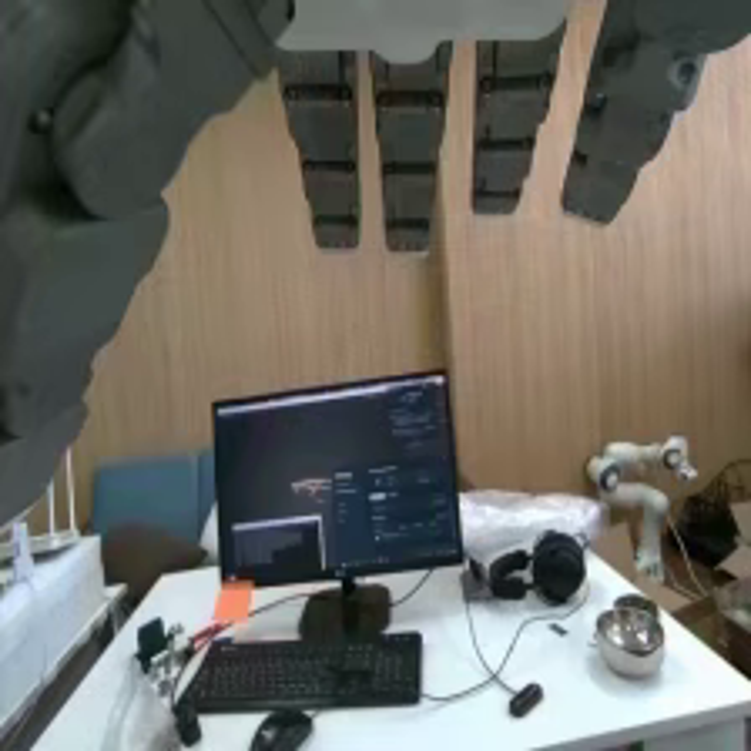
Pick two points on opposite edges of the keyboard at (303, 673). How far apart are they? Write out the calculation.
Physical size ~ 43.2 cm
Endpoints: (194, 679), (422, 667)
Size in the image = sqrt((422 - 194)**2 + (679 - 667)**2) = 228 px
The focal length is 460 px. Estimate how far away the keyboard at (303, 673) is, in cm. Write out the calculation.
Distance = focal length * physical size / size in the image = 460 * 43.2 / 228 = 87.2 cm
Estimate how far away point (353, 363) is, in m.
2.748
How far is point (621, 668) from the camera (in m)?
0.770
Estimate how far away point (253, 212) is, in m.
2.668
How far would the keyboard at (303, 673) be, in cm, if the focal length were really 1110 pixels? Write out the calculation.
Distance = focal length * physical size / size in the image = 1110 * 43.2 / 228 = 210.3 cm
